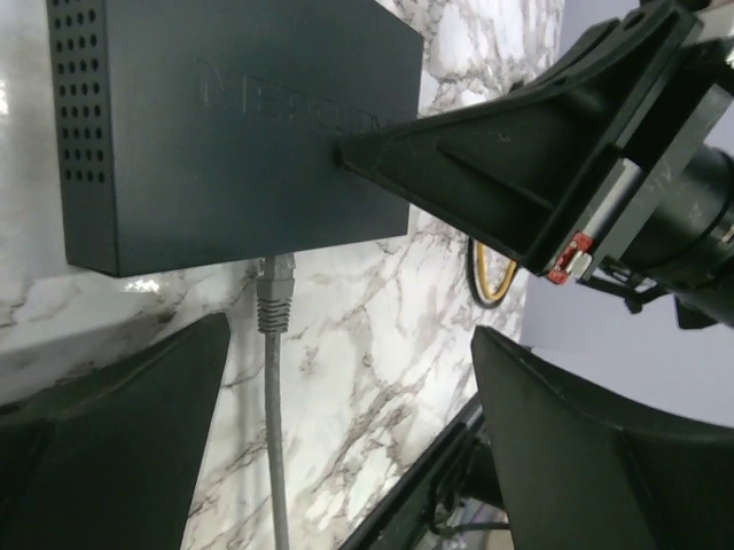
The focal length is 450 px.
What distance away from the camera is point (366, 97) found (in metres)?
0.19

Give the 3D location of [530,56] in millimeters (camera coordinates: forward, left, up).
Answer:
(497, -179, 250)

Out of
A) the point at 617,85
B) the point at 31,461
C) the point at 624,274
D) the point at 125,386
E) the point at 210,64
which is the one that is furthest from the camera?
the point at 624,274

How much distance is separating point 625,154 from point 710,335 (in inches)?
23.68

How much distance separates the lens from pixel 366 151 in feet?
0.55

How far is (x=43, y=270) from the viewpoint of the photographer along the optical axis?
0.12 metres

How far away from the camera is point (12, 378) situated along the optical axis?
4.48 inches

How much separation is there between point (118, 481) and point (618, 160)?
0.17m

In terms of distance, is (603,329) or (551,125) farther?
(603,329)

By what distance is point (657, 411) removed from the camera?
0.08m

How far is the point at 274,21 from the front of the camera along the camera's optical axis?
0.448 feet

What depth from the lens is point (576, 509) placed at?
0.248 feet

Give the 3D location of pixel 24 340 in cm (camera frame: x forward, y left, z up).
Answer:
(11.5, 8.9, -1.6)

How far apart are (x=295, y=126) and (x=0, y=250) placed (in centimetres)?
9.0

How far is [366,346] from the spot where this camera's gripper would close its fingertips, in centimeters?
12.8

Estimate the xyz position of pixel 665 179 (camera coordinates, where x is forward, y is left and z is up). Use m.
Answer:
(0.150, -0.100, 0.034)

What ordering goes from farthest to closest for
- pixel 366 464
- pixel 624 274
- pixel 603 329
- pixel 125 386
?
1. pixel 603 329
2. pixel 366 464
3. pixel 624 274
4. pixel 125 386

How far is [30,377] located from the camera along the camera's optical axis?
11.7cm

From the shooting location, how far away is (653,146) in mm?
159

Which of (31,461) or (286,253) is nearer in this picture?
(31,461)

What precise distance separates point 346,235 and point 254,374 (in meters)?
0.07

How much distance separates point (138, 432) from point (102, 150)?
64mm

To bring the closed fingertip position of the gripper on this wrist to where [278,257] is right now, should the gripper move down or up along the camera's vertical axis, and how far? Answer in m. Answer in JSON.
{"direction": "up", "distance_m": 0.027}

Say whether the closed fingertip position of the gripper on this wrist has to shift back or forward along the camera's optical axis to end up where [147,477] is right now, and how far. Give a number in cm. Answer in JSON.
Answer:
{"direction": "back", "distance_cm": 5.5}

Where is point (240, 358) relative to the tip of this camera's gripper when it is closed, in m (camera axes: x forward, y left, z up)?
(0.034, 0.047, -0.013)

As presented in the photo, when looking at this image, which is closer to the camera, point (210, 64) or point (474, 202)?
point (210, 64)

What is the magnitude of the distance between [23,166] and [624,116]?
0.594 ft
